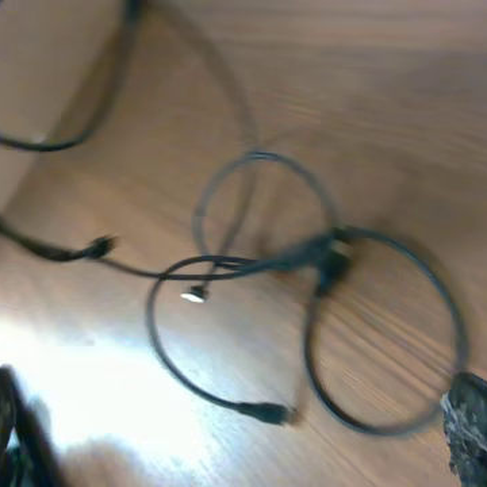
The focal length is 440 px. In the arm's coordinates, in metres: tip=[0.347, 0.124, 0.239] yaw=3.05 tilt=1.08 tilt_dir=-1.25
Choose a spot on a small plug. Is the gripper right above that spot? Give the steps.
Small plug: at (271, 413)
Spot straight below the gripper: (474, 459)
Offset right in the picture ≈ -0.148 m
Offset up in the picture ≈ 0.040 m
Picture right, in the arm's axes = (cos(yaw), sin(yaw)) = (cos(3.05), sin(3.05)) = (-0.996, 0.091)
Picture up, in the arm's axes = (-sin(yaw), cos(yaw)) = (-0.091, -0.996)
Move = offset right · picture right + offset up · picture up = -0.148 · (-0.996, 0.091) + 0.040 · (-0.091, -0.996) = (0.144, -0.053) m
Target = tip + move = (0.347, 0.124) + (0.144, -0.053) = (0.491, 0.071) m
Distance to move = √(0.144² + (-0.053)²) = 0.153 m
Lined up (within 0.02 m)? 0.153 ≥ 0.02, so no
